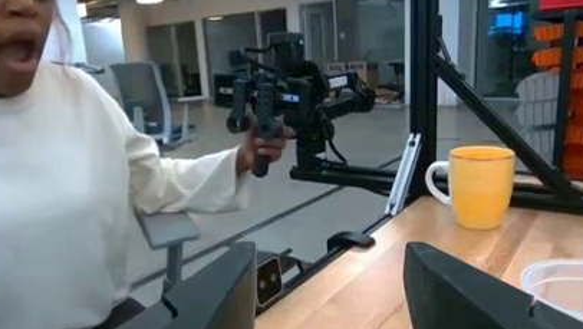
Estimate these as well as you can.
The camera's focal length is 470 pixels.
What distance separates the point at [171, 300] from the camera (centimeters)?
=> ~7.4 cm
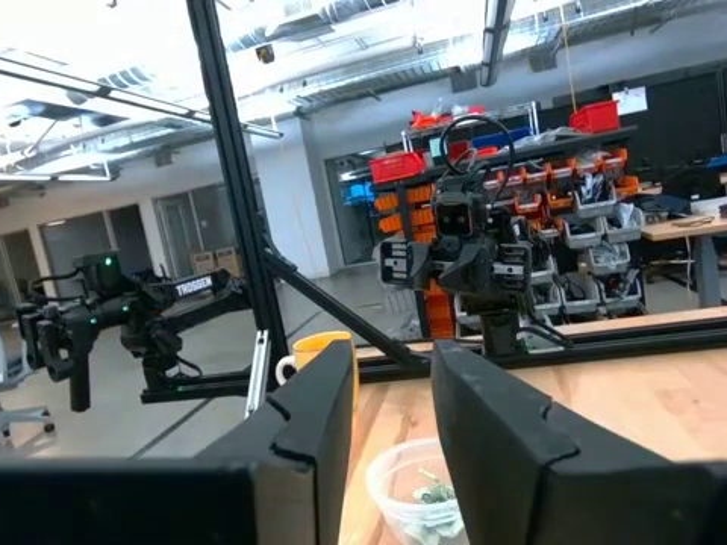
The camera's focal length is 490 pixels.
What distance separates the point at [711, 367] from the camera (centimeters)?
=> ~61.1 cm
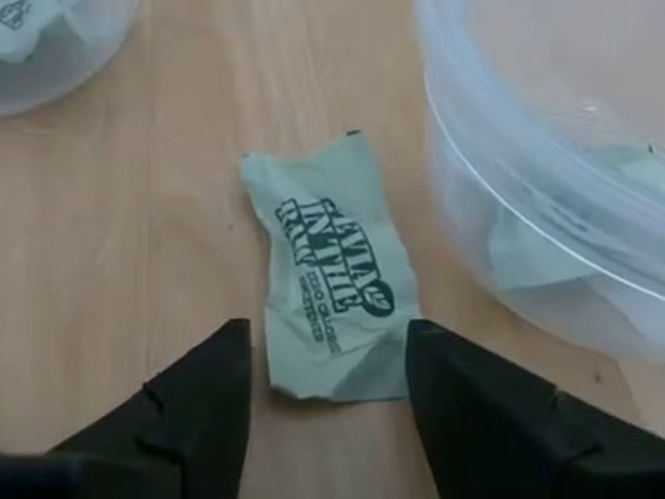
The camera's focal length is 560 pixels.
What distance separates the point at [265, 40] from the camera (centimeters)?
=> ~16.1 cm
